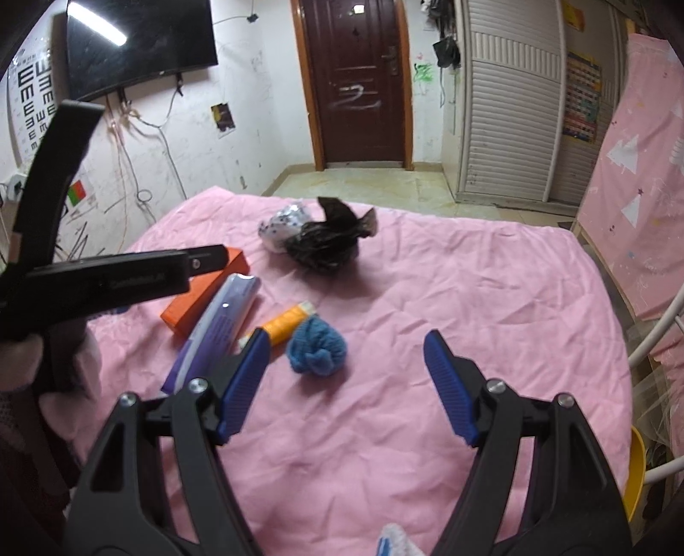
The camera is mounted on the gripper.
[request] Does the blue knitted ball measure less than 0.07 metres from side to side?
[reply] yes
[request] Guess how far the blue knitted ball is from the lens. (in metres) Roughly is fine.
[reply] 0.14 metres
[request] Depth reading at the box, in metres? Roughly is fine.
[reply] 0.17 metres
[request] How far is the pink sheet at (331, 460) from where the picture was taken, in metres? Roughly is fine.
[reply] 0.11 metres
